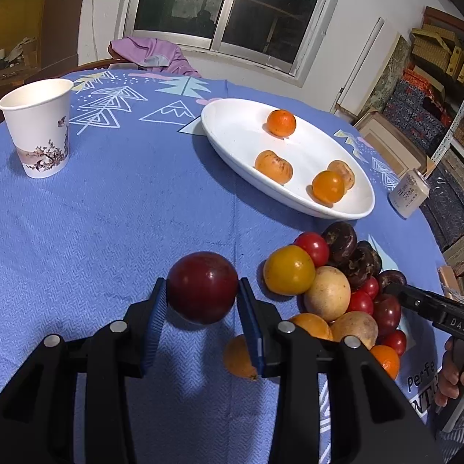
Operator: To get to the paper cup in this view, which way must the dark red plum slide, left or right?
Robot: left
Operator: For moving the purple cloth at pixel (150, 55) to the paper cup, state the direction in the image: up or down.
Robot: down
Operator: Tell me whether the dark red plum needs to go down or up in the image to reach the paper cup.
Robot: up
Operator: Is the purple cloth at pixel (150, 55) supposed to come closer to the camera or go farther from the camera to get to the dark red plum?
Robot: closer
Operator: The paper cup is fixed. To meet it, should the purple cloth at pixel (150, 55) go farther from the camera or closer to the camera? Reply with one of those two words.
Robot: closer
